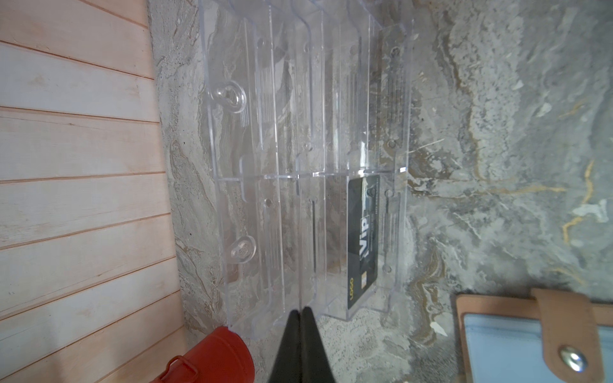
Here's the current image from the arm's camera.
**Given point (93, 345) and point (365, 172), return the one farther from the camera. Reply in plain English.**
Comparing point (365, 172) and point (93, 345), the more distant object is point (93, 345).

**Is it the case that point (199, 240) lies farther from the camera than point (376, 62)? Yes or no?**
yes

**Point (93, 345) and point (199, 240): distance? Reply in plain English.**
Straight-line distance, point (93, 345) to point (199, 240): 20.6 cm.

**Tell me if point (533, 173) is nearer to the camera than 30 cm. Yes or no?**
yes

